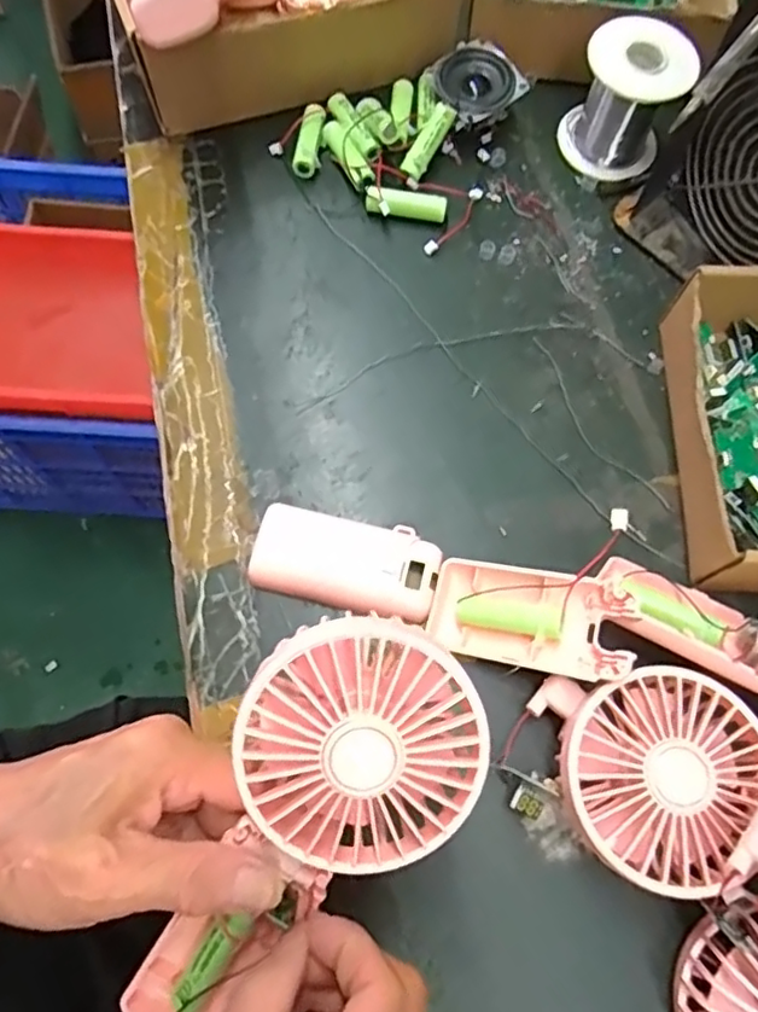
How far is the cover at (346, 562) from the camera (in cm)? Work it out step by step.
Endpoints: (252, 545), (436, 579)
Real span ≈ 9.4 cm
Span in pixels = √((436 − 252)² + (579 − 545)²) = 187 px
Focal length ≈ 690 px
Depth = focal length × real span ÷ span in pixels = 690 × 9.4 ÷ 187 = 34.7 cm
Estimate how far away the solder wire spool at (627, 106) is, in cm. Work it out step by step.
Endpoints: (663, 20), (585, 176)
Real span ≈ 11.0 cm
Span in pixels = √((663 − 585)² + (176 − 20)²) = 174 px
Depth = focal length × real span ÷ span in pixels = 690 × 11.0 ÷ 174 = 43.6 cm
